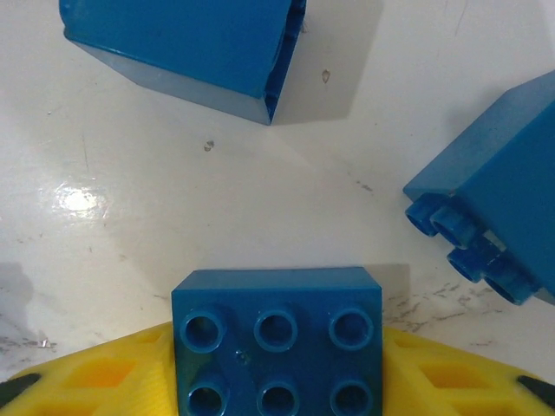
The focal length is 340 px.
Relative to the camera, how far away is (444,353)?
0.07 m

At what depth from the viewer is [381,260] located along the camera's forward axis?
9.4 cm

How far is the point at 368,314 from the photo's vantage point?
76 mm

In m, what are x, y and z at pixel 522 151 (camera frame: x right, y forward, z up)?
(0.044, 0.060, 0.011)

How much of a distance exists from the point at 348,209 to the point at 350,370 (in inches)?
1.58

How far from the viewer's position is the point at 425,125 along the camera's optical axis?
9.1cm

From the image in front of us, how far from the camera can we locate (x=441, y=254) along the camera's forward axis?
0.09 metres

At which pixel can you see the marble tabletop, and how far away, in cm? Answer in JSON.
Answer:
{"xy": [130, 199], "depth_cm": 9.5}

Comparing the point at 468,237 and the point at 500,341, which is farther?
the point at 500,341

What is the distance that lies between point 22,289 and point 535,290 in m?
0.13

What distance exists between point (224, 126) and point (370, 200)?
4.5 cm

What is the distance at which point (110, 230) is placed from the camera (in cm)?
9.6

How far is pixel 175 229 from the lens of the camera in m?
0.10

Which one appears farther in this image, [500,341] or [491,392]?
[500,341]

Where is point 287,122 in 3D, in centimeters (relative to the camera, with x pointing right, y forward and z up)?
(0.3, 9.2, 2.4)

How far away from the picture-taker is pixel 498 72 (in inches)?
3.51

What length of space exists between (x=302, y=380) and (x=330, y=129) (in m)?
0.06

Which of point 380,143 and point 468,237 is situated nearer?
point 468,237
